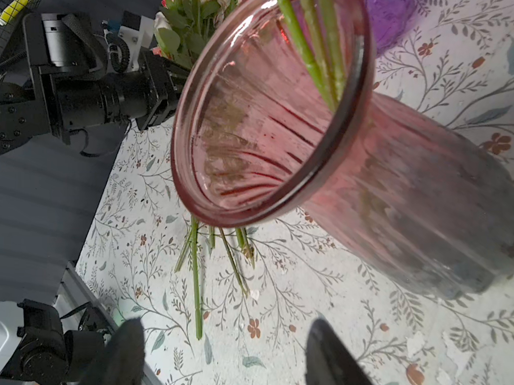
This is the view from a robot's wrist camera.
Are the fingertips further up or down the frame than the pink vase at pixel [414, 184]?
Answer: down
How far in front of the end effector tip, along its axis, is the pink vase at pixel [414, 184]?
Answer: approximately 6.8 cm
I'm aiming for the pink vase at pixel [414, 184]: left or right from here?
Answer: right
